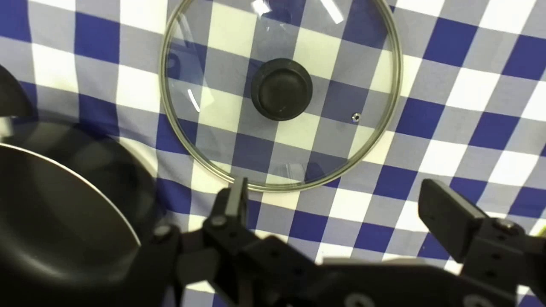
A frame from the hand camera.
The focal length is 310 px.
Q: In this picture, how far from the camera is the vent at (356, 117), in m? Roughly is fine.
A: Estimated at 0.33 m.
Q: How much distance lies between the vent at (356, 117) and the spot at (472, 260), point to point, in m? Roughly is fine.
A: About 0.25 m apart.
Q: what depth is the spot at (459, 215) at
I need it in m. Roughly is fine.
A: 0.13 m.
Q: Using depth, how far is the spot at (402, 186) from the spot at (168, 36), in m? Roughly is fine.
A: Best guess: 0.30 m.
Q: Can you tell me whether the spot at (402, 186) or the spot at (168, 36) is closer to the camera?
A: The spot at (168, 36), by the look of it.
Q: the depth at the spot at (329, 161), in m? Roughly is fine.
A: Estimated at 0.35 m.
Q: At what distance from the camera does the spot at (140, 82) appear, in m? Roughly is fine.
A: I'd estimate 0.32 m.
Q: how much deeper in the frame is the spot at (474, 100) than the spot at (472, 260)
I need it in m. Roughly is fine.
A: It's 0.23 m farther away.
